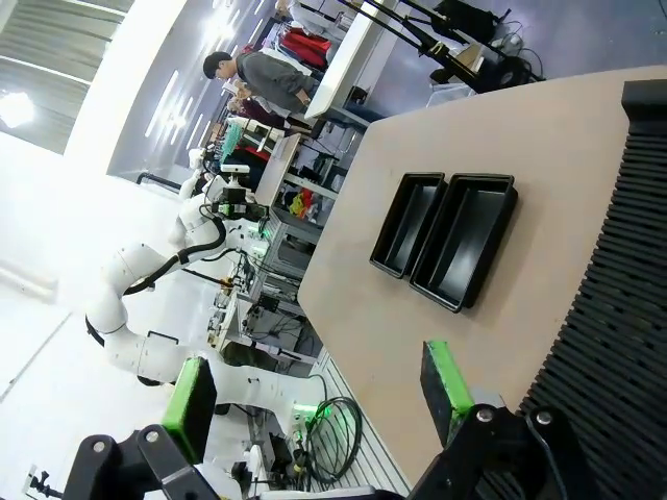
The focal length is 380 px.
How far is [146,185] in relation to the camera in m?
4.349

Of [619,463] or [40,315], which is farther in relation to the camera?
[40,315]

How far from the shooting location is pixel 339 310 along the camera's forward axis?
0.852 meters

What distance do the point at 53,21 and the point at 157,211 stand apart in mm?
2970

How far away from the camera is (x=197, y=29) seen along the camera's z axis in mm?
4348

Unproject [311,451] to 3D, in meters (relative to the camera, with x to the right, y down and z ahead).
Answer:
(-0.068, 0.545, 0.980)

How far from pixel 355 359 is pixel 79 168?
13.852 feet

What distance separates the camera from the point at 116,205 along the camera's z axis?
3.699 metres

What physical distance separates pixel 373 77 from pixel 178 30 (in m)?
2.501

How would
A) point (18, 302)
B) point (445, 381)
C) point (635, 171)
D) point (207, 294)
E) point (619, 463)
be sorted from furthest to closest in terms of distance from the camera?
point (18, 302)
point (207, 294)
point (635, 171)
point (619, 463)
point (445, 381)

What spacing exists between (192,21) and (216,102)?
8.261 ft

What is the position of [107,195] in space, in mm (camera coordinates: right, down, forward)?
(-2521, -719, 3633)

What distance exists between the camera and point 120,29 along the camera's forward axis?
3232 mm

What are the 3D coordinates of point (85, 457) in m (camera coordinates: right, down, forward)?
(-0.071, 0.056, 0.081)

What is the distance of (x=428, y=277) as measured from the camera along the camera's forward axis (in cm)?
56.8

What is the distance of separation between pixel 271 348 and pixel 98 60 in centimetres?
381.2

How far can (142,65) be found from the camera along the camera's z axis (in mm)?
3460

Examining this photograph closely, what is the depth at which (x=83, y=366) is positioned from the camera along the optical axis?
10.275ft

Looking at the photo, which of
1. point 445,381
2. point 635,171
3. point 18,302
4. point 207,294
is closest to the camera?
point 445,381

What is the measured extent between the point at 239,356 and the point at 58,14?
465.4cm

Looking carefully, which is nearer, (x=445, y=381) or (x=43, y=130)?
(x=445, y=381)

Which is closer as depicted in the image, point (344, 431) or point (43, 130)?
point (344, 431)

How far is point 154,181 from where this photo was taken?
4.572m
